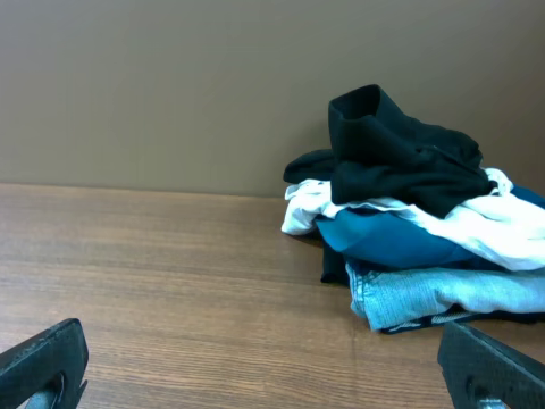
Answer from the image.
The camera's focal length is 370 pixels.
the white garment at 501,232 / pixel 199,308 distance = 30.0 cm
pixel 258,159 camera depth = 60.9 cm
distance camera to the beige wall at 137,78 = 56.1 cm
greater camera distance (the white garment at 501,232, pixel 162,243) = pixel 162,243
